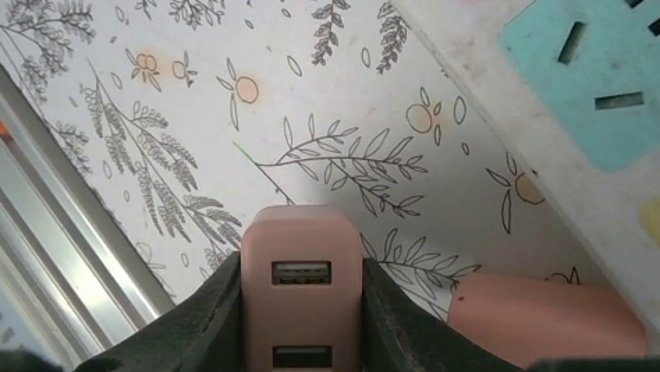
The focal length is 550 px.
If a flashlight at the aluminium rail at pixel (17, 186) were aimed straight at the brownish-pink USB plug at pixel (301, 332), which way across the photo would its beam point, right or left?
right
A tray lid slides in from the camera's right side. Which is hidden first: the brownish-pink USB plug at pixel (301, 332) or the white power strip at pixel (560, 4)?
the white power strip
If the aluminium rail at pixel (17, 186) were pushed directly toward the centre of the photo, which way would it move in the image, left or right?
right
Suppose a lens blur is added that grows stronger with distance from the camera. Which of the white power strip at pixel (560, 4) or the aluminium rail at pixel (17, 186) would be more blurred?
the aluminium rail
Which of the white power strip at pixel (560, 4) or the brownish-pink USB plug at pixel (301, 332) would a wiper moving downward from the image's top border reach sooner?
the white power strip
